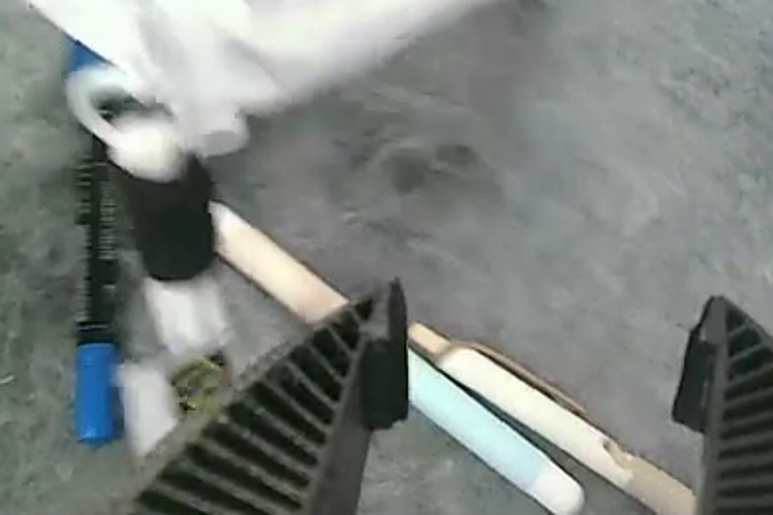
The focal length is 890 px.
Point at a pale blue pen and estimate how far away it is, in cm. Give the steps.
Position in the image: (484, 439)
Endpoints: (475, 457), (505, 420)
Apparent size = sqrt((505 - 475)**2 + (457 - 420)**2) = 48 px
Actual size ~ 1.3 cm
Depth = focal length * actual size / apparent size = 890 * 1.3 / 48 = 24.1 cm
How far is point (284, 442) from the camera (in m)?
0.10
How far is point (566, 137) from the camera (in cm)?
31.1
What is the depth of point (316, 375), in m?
0.11
